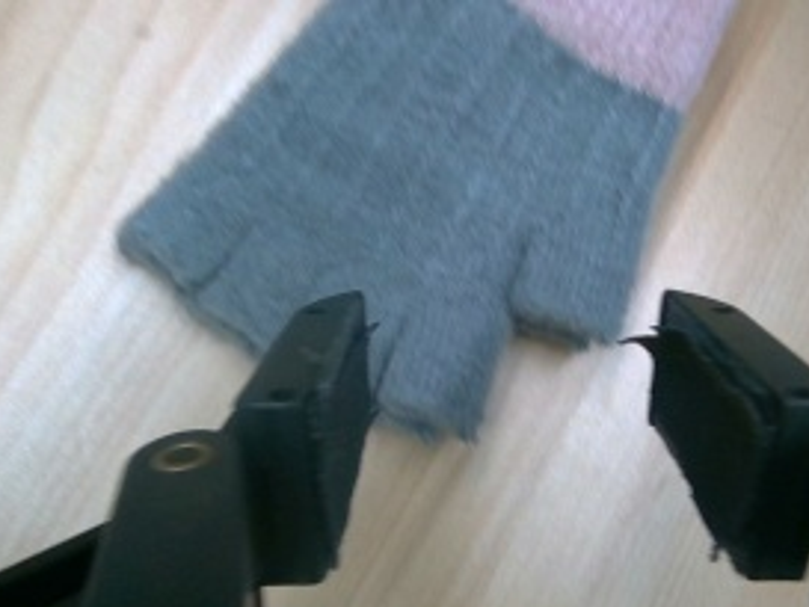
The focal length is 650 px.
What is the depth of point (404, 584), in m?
0.157
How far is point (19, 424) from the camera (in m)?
0.150
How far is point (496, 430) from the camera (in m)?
0.167
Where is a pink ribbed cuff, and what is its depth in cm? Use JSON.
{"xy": [647, 39], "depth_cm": 17.8}
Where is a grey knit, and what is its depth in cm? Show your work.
Location: (425, 170)
Opposite edges: (249, 89), (618, 330)
Size in the image = sqrt((618 - 249)**2 + (330 - 89)**2) = 441 px
True size ~ 11.4 cm
Depth = focal length * true size / size in the image = 650 * 11.4 / 441 = 16.8 cm
